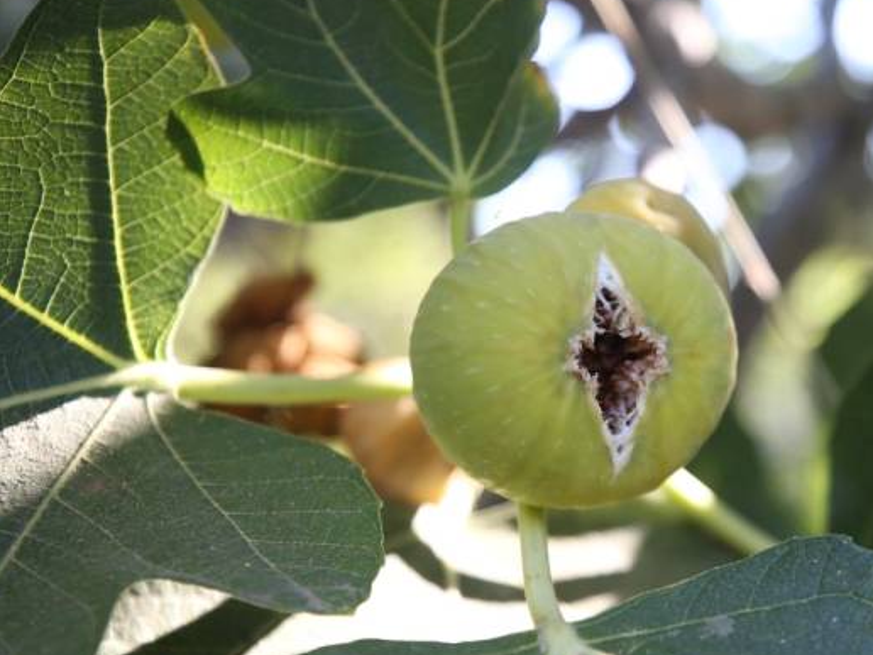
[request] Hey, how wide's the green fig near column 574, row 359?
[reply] 4.3 cm
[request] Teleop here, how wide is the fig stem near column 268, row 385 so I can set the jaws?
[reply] 0.4 cm
